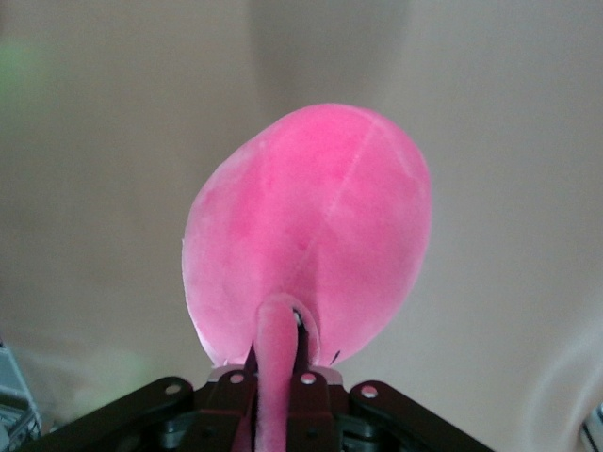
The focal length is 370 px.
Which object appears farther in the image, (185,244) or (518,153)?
(518,153)

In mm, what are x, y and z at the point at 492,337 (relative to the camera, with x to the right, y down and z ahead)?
(276, 158, 532)

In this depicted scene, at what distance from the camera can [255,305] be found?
0.490 ft

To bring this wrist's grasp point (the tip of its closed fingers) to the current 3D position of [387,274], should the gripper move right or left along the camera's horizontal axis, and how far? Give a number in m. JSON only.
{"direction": "right", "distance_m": 0.052}

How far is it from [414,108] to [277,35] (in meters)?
0.176

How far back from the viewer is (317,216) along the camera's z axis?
0.540ft

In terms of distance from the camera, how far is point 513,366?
54.9cm

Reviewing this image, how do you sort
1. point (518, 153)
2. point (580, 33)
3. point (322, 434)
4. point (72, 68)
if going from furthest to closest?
point (72, 68) > point (518, 153) > point (580, 33) > point (322, 434)

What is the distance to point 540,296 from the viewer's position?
1.610 feet

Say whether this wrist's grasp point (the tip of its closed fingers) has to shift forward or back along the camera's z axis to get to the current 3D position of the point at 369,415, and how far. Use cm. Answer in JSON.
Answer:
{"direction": "back", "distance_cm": 6.0}

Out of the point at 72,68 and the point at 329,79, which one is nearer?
the point at 329,79

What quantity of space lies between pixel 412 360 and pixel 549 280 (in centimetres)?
23.0

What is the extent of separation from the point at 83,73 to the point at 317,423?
549 mm

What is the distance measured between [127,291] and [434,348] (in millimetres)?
519

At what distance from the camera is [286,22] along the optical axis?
404mm

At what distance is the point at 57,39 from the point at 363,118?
472mm

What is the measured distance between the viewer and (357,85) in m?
0.416

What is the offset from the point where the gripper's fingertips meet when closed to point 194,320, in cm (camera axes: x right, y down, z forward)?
(-4.2, -1.9, 0.9)

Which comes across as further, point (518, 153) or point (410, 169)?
point (518, 153)

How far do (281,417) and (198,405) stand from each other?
2.6 centimetres

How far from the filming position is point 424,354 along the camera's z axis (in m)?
0.567

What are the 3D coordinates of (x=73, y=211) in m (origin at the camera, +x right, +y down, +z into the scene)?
(-0.369, -0.030, 0.578)

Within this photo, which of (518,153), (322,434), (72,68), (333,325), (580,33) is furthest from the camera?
(72,68)

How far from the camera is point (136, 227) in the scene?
0.566 metres

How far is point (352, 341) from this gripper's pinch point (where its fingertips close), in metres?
0.036

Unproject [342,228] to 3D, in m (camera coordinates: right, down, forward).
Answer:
(0.017, -0.001, 0.167)

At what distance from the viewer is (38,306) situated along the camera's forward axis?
711mm
